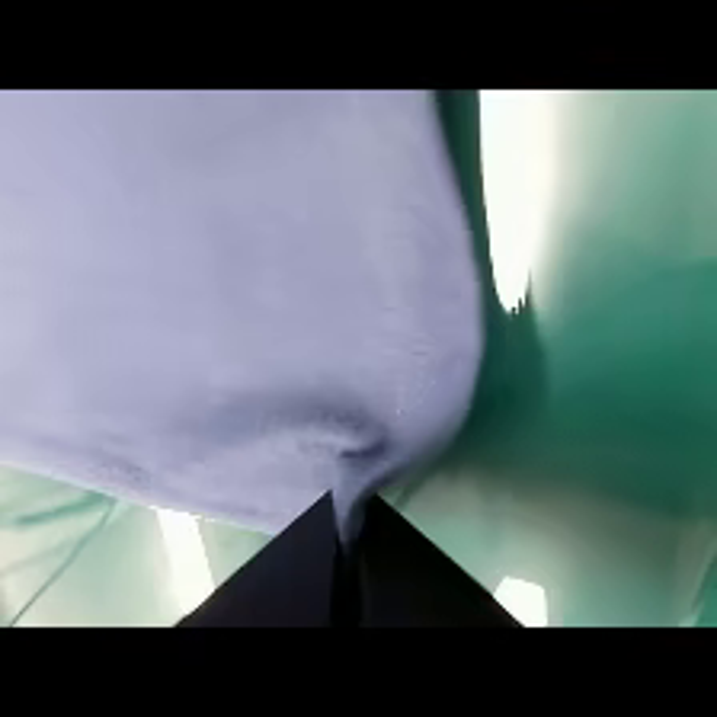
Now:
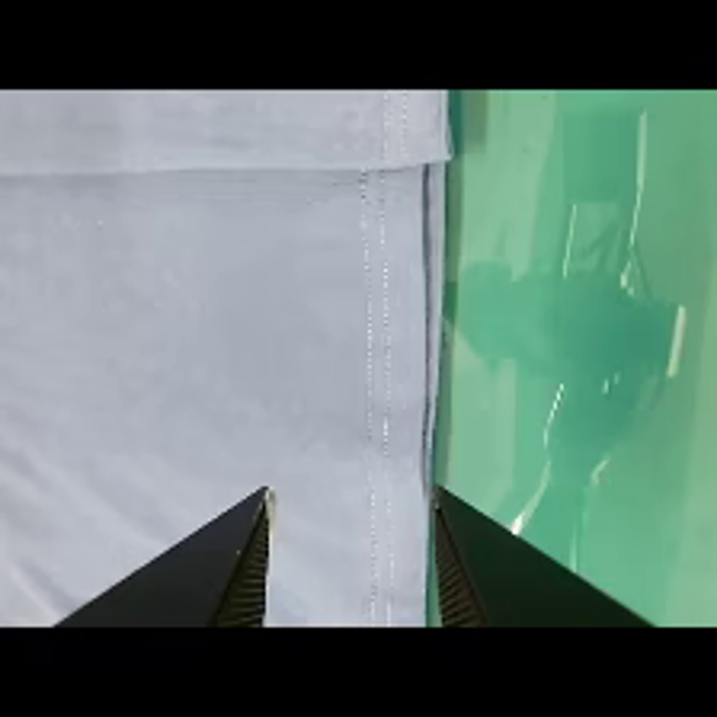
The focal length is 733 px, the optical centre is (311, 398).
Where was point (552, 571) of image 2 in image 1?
on the gripper
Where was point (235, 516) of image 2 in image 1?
on the gripper
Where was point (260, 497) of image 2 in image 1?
on the gripper
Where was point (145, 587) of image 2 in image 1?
on the gripper
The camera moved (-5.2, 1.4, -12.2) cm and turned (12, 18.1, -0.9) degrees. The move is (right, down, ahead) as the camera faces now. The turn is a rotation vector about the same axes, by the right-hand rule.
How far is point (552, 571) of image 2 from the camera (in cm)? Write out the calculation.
Match in image 1: it moves with the camera, so can't triangulate
Estimated depth ≈ 12.5 cm
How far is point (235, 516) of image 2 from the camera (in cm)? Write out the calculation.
Match in image 1: it moves with the camera, so can't triangulate
Estimated depth ≈ 14.8 cm
